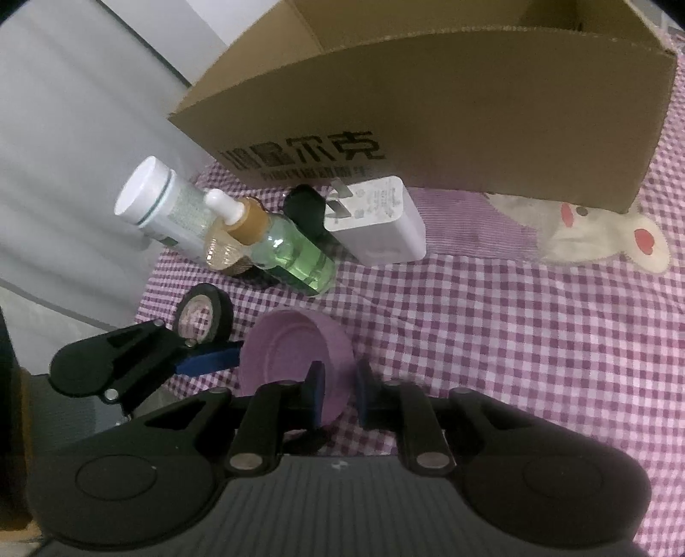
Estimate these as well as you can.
**From this vantage point, how far off is the surface at 252,36?
a: 14.9 inches
b: 25.3 inches
c: 8.8 inches
d: 42.8 inches**
c

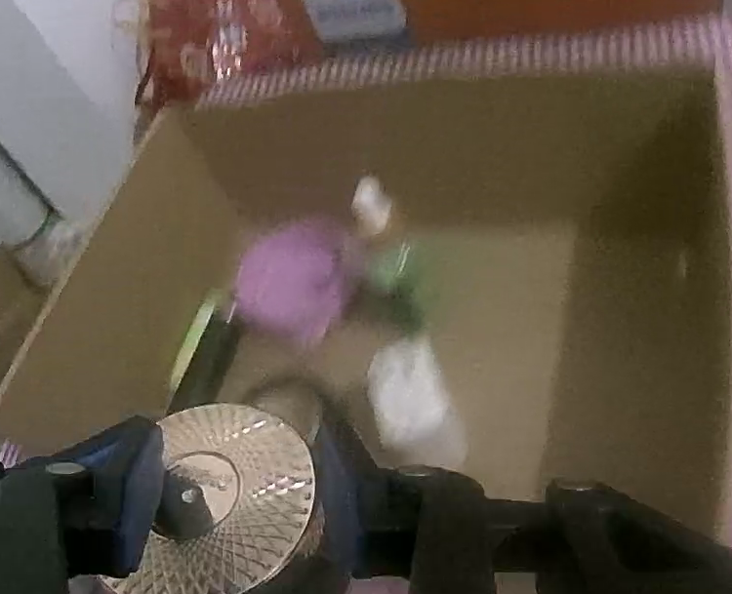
**From this vantage point, how far off is the surface at 640,403?
a: 31.0 inches
b: 12.7 inches
c: 48.5 inches
d: 19.9 inches**
b

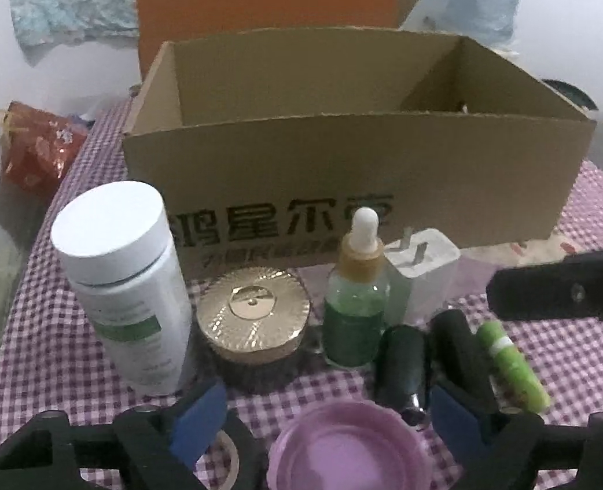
**From this vantage point, how far off is the surface at 529,257?
a: 11.7 inches
b: 5.6 inches**
a

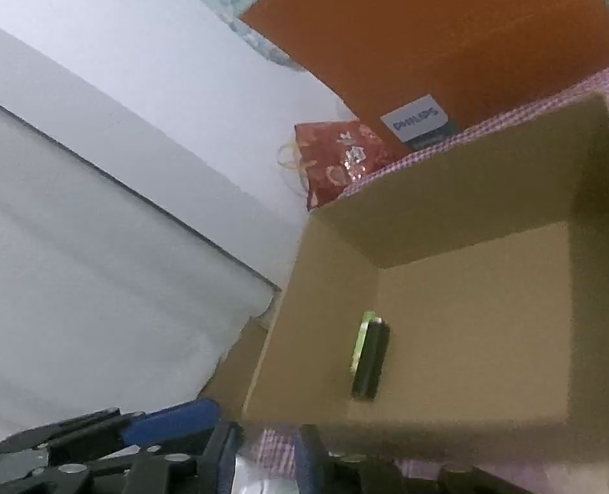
**From this vantage point, how far off is the surface at 38,15?
a: 35.1 inches
b: 50.1 inches**
a

